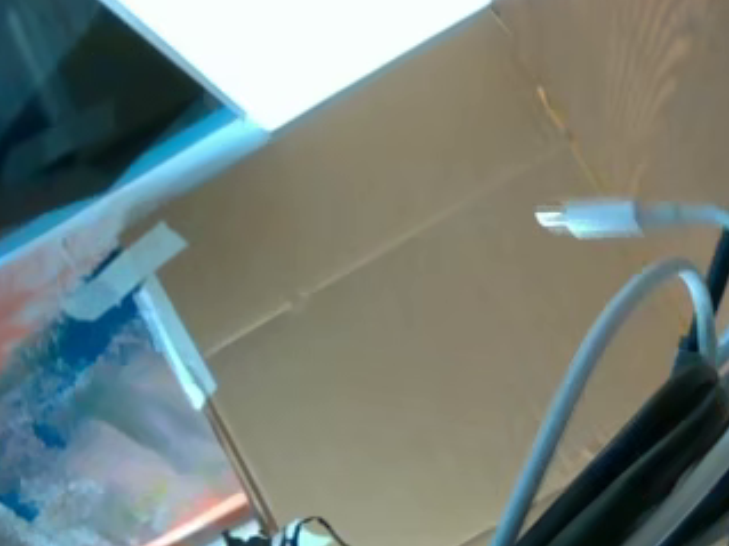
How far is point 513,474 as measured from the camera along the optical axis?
92.2 centimetres

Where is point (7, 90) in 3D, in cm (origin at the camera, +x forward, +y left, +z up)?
(94.8, 40.5, 21.0)

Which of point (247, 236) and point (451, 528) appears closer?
point (451, 528)

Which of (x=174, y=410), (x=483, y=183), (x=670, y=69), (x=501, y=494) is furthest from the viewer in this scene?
(x=174, y=410)

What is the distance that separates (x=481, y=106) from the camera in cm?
100.3

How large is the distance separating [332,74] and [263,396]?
441mm

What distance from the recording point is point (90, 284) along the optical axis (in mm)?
1120

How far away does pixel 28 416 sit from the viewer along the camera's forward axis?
1113mm

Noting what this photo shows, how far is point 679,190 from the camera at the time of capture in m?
0.613

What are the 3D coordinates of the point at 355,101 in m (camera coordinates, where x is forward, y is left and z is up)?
(1.052, 0.008, 0.235)

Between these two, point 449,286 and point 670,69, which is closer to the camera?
point 670,69

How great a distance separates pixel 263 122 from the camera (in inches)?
41.94

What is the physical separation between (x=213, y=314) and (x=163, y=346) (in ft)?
0.276

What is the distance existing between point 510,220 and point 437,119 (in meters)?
0.172

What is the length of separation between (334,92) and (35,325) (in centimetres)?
53.6

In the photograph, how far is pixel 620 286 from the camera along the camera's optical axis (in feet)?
3.011

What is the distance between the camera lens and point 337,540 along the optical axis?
0.974 metres

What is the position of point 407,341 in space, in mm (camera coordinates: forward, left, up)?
(984, -60, -91)

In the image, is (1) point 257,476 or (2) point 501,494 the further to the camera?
(1) point 257,476

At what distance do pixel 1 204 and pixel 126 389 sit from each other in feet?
1.012

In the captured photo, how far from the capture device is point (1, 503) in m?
1.104

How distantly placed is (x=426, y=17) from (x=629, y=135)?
1.333 feet

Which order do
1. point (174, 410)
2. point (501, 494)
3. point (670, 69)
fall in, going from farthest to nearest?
point (174, 410), point (501, 494), point (670, 69)
